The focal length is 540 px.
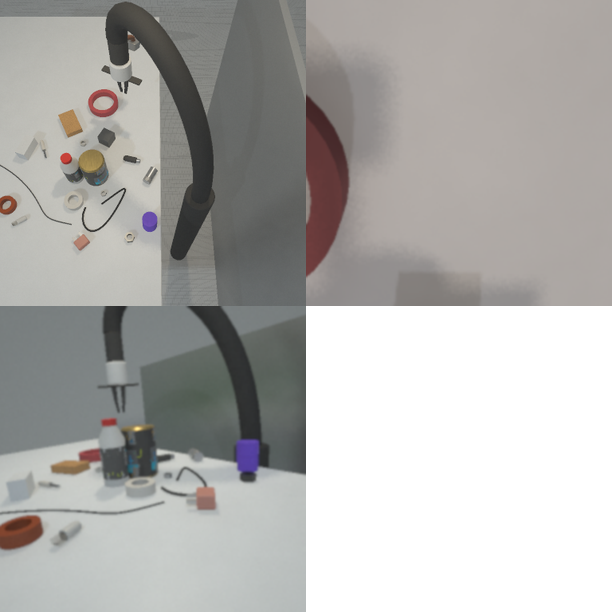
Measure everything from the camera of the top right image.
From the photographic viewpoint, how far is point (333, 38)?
0.745ft

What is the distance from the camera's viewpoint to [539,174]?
0.823 ft

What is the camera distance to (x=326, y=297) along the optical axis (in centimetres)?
26.2

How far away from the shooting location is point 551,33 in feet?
0.766

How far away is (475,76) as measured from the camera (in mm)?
236
